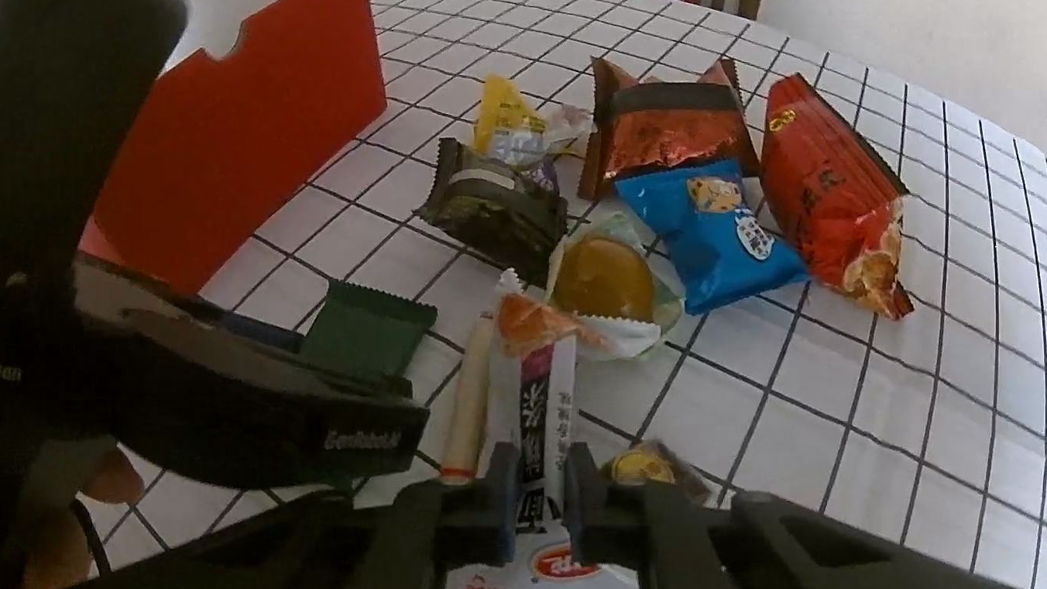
- Estimate the physical length of the small dark packet located at x=483, y=203 from the picture. Round it.
- roughly 6 cm
- From this photo, how wide is the small dark packet located at x=483, y=203? Round it.
- roughly 4 cm
- Distance between the red box located at x=225, y=136 and the small dark packet located at x=483, y=203 please
Round it.
- roughly 14 cm
